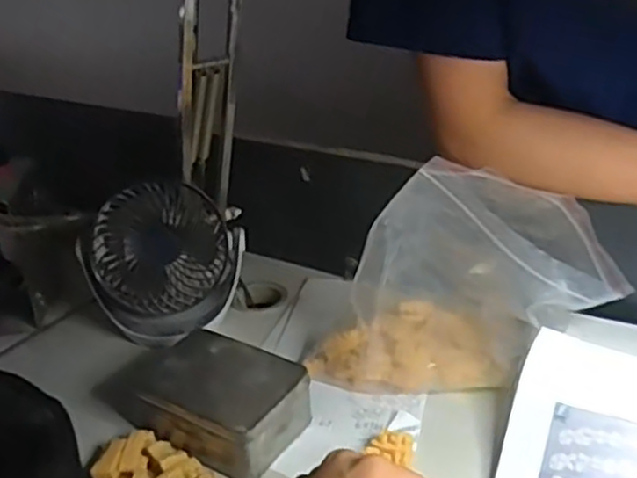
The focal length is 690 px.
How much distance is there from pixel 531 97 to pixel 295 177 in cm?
26.2

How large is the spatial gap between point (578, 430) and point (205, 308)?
355 millimetres

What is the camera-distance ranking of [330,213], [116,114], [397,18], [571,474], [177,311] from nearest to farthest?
1. [571,474]
2. [397,18]
3. [177,311]
4. [330,213]
5. [116,114]

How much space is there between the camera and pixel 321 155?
2.448 feet

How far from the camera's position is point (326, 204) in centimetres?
76.9

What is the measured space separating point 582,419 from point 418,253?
0.176m

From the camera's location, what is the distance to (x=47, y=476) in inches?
19.30

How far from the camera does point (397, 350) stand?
64.3 cm

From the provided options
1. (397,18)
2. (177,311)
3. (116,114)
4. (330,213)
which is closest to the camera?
(397,18)

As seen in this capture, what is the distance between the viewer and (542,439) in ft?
1.723

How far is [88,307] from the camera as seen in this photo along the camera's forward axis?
0.755 metres

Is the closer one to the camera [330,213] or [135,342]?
[135,342]

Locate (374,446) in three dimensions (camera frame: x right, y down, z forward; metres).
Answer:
(0.044, 0.162, 0.543)

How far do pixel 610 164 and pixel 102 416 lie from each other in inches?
19.34

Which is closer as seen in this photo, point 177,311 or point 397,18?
point 397,18

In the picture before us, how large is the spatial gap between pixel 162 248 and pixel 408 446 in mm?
297

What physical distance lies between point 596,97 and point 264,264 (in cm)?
39.6

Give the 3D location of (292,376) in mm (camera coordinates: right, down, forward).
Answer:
(-21, 111, 561)

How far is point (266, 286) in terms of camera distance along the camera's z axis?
795 millimetres

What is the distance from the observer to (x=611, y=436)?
0.517 m

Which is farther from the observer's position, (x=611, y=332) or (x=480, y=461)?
(x=611, y=332)

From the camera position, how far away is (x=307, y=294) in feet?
2.520

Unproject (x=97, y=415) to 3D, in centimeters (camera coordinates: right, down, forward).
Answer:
(-19.4, 15.4, 60.8)
